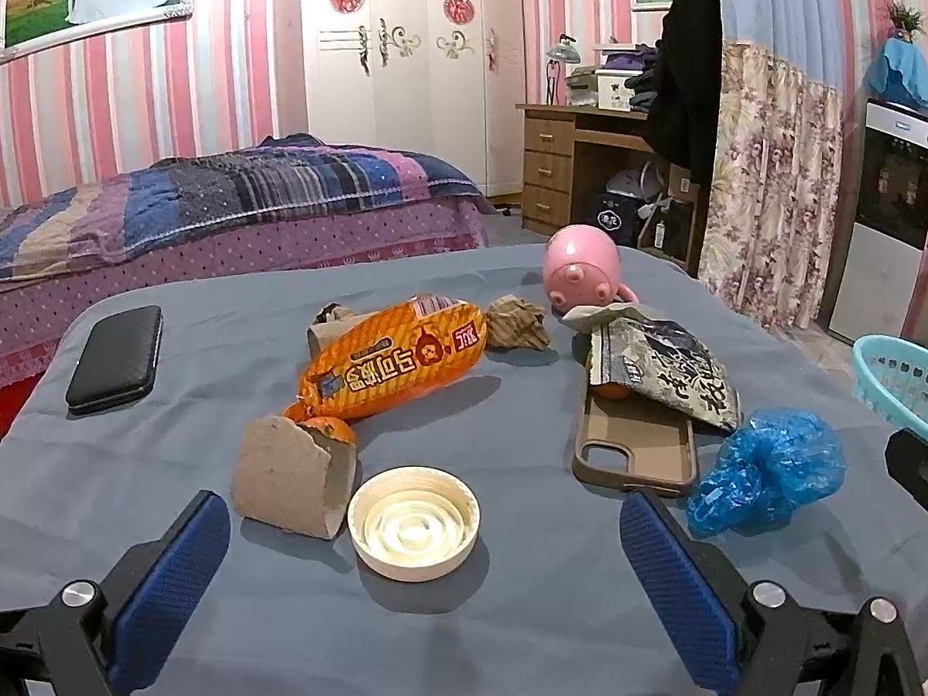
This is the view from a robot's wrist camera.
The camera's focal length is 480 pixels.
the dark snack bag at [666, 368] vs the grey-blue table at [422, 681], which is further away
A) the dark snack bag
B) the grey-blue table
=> A
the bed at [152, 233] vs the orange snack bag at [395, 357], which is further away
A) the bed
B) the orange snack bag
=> A
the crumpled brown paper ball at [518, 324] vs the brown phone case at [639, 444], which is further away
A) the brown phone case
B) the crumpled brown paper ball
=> B
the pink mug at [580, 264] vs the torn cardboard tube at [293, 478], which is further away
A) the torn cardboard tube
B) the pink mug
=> B
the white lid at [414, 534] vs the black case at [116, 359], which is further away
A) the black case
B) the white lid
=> A
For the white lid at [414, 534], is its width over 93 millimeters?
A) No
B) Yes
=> A
